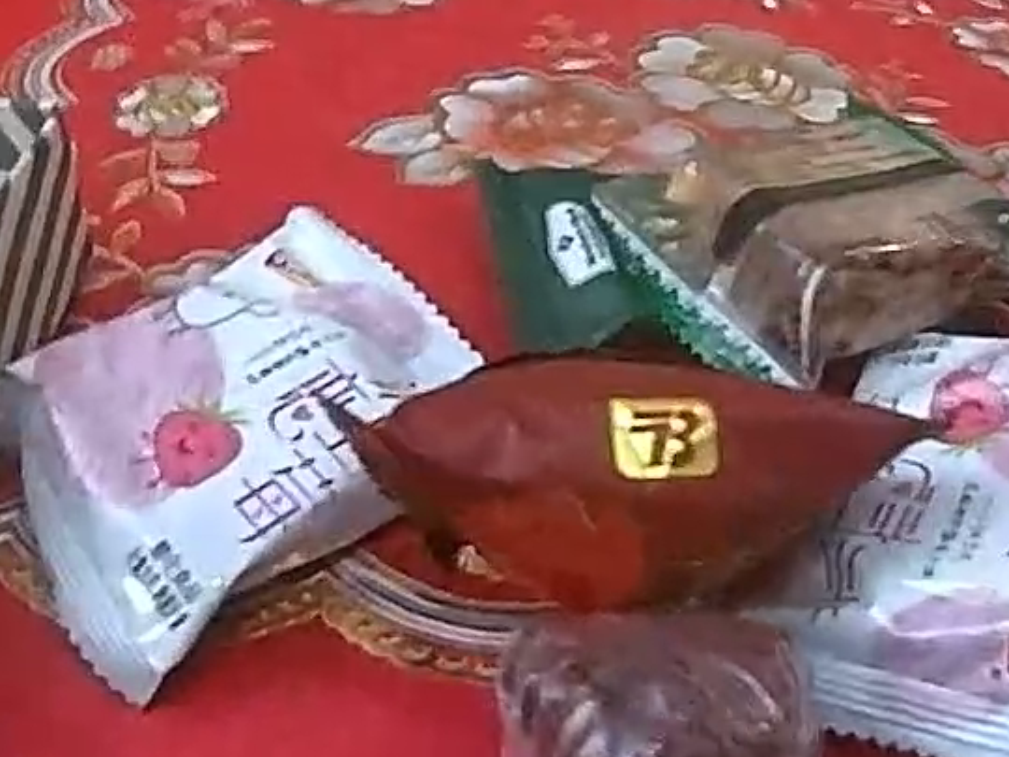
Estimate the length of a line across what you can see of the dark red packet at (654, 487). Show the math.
True size ~ 5.9 cm
Opposite edges: (367, 468), (839, 500)
Size in pixels = sqrt((839 - 367)**2 + (500 - 468)**2) = 473 px
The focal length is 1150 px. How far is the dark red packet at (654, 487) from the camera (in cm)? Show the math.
Distance = focal length * true size / size in pixels = 1150 * 5.9 / 473 = 14.3 cm
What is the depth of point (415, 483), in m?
0.14
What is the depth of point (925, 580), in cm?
14.5
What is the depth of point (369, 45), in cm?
27.8
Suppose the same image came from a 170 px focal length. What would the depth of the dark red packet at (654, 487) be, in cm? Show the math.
Distance = focal length * true size / size in pixels = 170 * 5.9 / 473 = 2.1 cm
